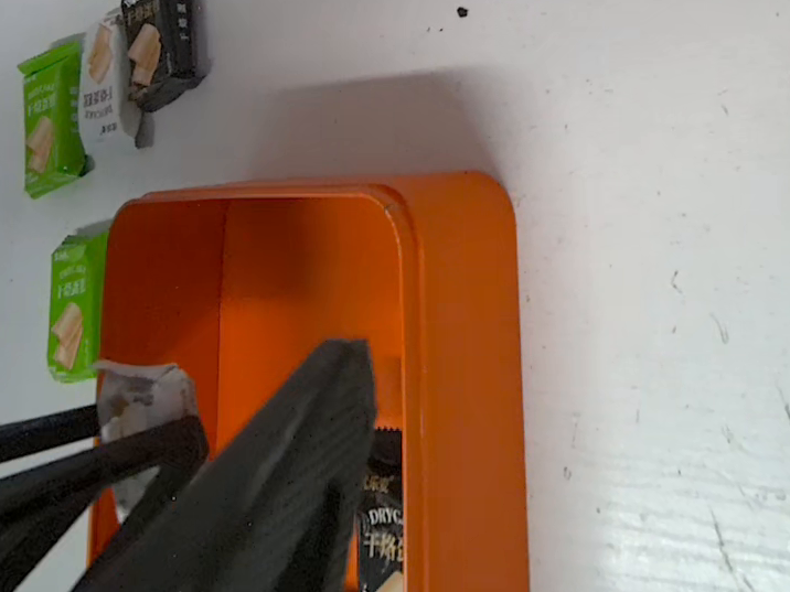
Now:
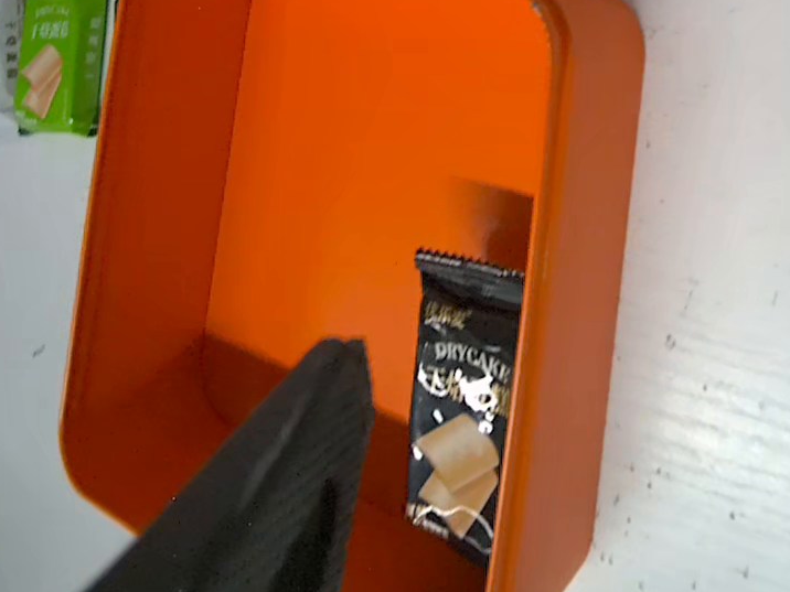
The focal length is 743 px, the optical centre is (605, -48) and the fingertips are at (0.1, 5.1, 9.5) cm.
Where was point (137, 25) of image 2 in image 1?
[118, 276]
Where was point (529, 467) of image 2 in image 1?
out of view
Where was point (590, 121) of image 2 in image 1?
[452, 292]
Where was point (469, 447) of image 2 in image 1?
out of view
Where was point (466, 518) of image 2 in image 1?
out of view
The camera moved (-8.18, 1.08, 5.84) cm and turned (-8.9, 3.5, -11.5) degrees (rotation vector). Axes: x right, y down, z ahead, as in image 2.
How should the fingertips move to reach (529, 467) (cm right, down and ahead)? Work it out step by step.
Same point in image 1: out of view, so can't triangulate
Depth by eye ≈ 19.0 cm
Right of the camera ≈ -2.0 cm
Down from the camera ≈ 12.3 cm
From the fingertips = (right, down, depth) - fingertips = (-2.0, 12.3, 19.0) - (0.1, 5.1, 9.5) = (-2.1, 7.2, 9.5) cm
Between the fingers? no
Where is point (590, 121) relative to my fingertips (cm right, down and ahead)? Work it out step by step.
Same point in image 1: (452, 292)
Lens distortion: small
Corrected for the turn = (452, 292) rotated by (8.9, -3.5, 11.5) degrees = (362, 126)
Disparity in x = 362 - 590 = -228 px
Pixels from centre = 362 - 605 = -243 px
Depth = (focal length × move right - pixels from centre × move ahead) / disparity = (743 × (-8.18) - (-243) × 5.84) / (-228) = (-6077.74 - (-1419.12)) / (-228) = -4658.62 / (-228) = 20.4 cm
Right of the camera ≈ -0.4 cm
Down from the camera ≈ 4.3 cm
From the fingertips = (right, down, depth) - fingertips = (-0.4, 4.3, 20.4) - (0.1, 5.1, 9.5) = (-0.5, -0.8, 10.9) cm
Between the fingers? no
